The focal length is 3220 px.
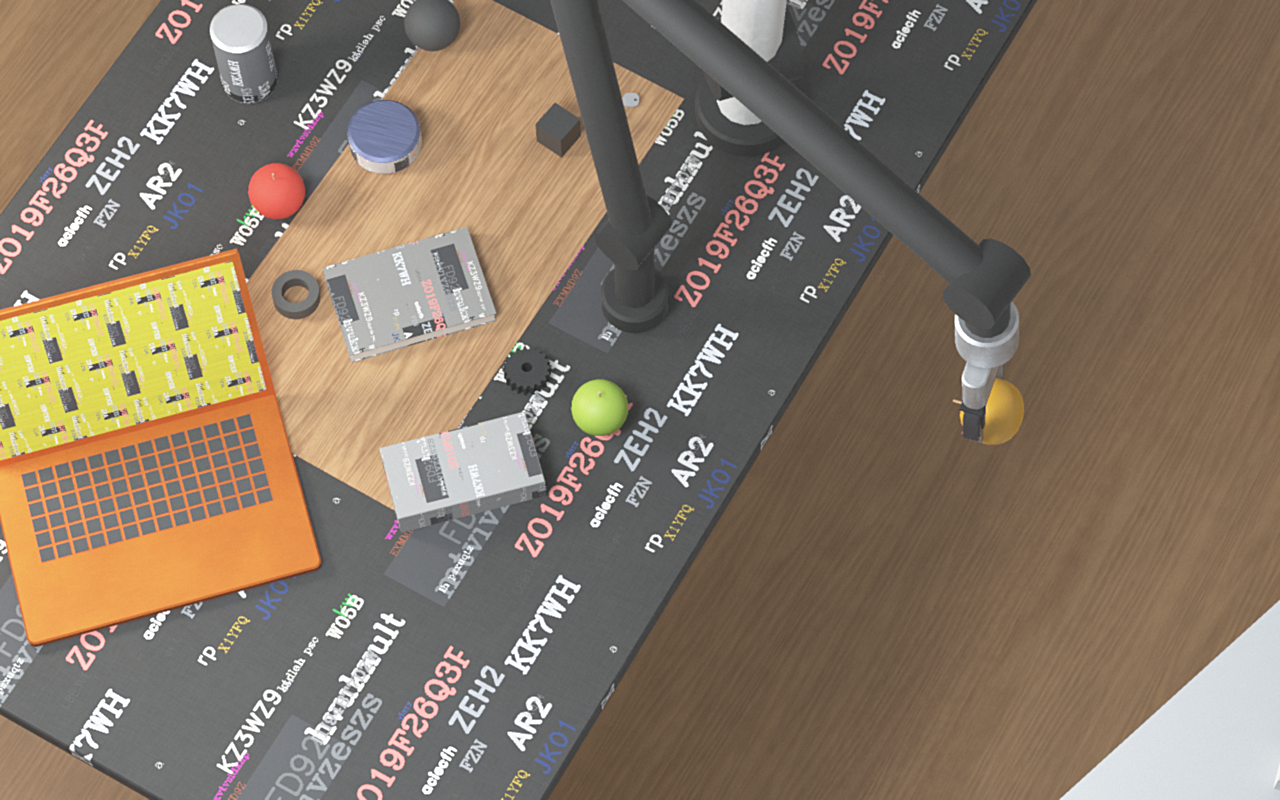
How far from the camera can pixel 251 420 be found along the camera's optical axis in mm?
3622

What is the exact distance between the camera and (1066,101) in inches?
185.38

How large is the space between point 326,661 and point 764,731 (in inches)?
37.23

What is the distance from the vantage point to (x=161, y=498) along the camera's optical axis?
3583mm

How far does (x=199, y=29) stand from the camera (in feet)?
12.667

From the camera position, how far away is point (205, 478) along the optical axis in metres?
3.592

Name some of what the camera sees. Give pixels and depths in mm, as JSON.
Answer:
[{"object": "box", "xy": [463, 472], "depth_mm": 3563}, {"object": "can", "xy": [384, 136], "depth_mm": 3754}]

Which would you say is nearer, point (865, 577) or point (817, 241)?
point (817, 241)

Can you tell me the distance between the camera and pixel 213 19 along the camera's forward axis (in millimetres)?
3726

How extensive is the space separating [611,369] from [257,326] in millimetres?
405

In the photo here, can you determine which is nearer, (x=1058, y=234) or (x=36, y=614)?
(x=36, y=614)

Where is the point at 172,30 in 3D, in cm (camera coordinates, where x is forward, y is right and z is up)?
(386.0, -56.1, 44.3)

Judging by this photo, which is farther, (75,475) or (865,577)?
(865,577)

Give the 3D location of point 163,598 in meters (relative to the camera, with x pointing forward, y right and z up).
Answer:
(3.531, -0.523, -0.218)

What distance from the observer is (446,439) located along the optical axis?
3.581 m

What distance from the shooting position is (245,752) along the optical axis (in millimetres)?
3467

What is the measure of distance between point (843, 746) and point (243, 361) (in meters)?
1.111

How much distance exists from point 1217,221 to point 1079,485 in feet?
1.542
